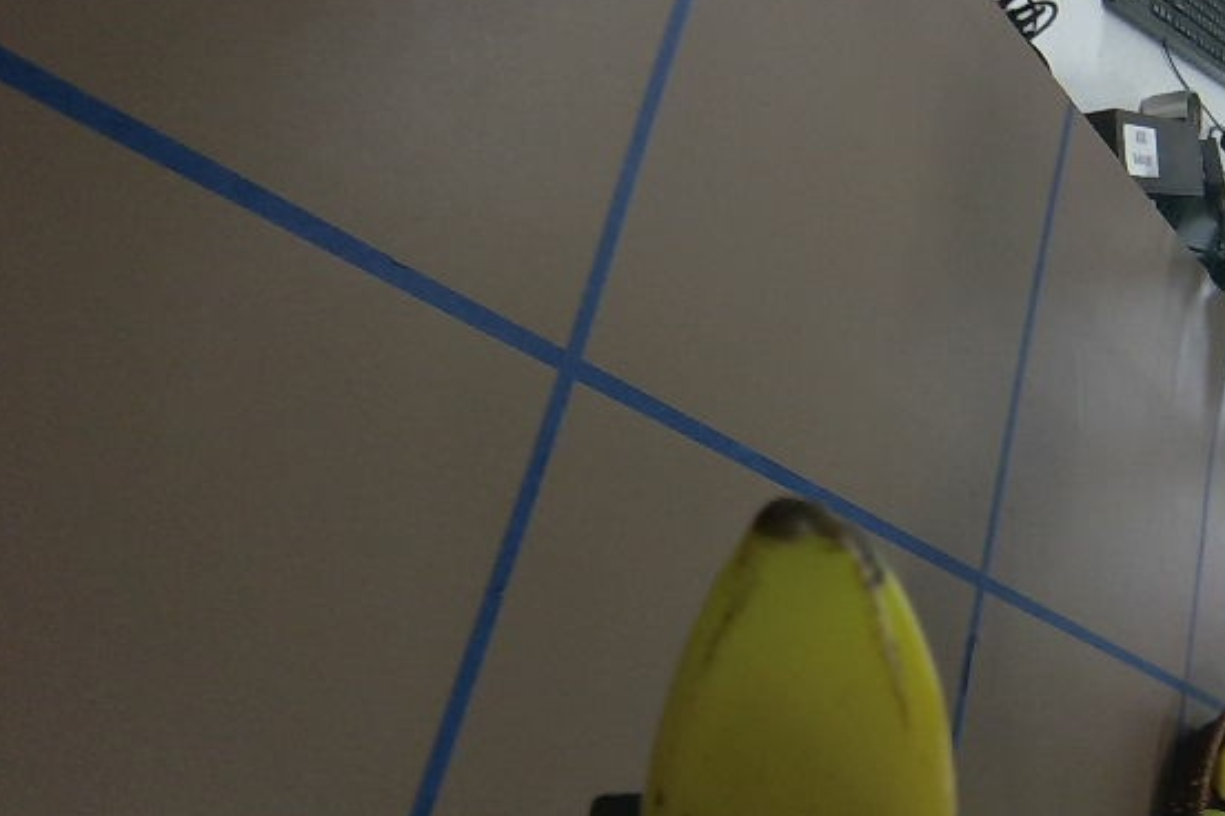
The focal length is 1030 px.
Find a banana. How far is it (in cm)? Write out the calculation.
Location: (804, 708)
Opposite edges: (682, 659), (930, 659)
Size in the image = 930 − 682 = 248 px
Physical size ≈ 3.3 cm
Depth = focal length × physical size / size in the image = 1030 × 3.3 / 248 = 13.7 cm
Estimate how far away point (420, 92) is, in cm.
42.1
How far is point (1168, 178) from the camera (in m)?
1.051
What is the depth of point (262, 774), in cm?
36.4
